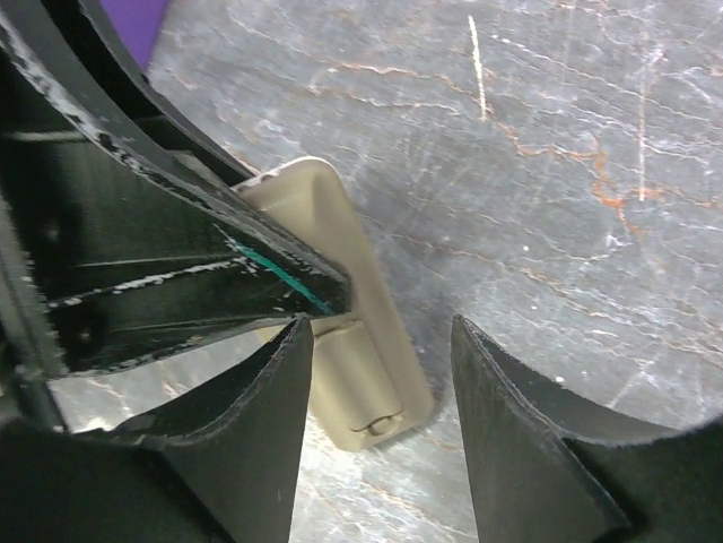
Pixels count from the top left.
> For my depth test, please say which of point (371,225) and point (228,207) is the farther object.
point (371,225)
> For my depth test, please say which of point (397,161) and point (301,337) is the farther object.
point (397,161)
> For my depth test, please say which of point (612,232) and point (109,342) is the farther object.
point (612,232)
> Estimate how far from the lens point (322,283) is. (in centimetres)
approx. 14.8 centimetres
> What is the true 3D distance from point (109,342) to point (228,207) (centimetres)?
approx. 5.0 centimetres
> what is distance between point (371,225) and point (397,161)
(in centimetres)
approx. 3.9 centimetres
